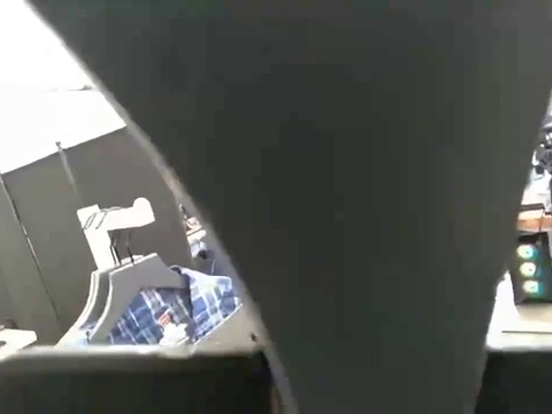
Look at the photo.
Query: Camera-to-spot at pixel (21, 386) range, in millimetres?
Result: Approximately 36 mm
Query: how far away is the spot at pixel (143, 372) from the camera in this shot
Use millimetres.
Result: Approximately 35 mm
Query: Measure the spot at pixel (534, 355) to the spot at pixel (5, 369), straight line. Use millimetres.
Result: Approximately 50 mm
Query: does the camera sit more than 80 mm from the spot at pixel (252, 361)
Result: Nope
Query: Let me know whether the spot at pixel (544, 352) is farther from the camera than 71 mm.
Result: Nope
